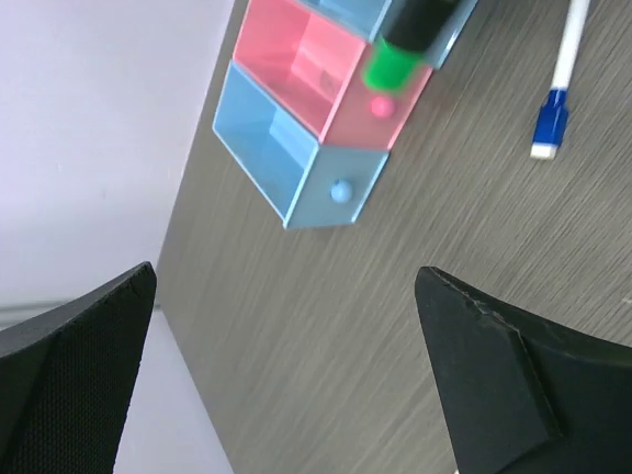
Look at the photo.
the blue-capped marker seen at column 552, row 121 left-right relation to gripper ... Right.
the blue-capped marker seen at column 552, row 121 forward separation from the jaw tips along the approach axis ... 12 cm.
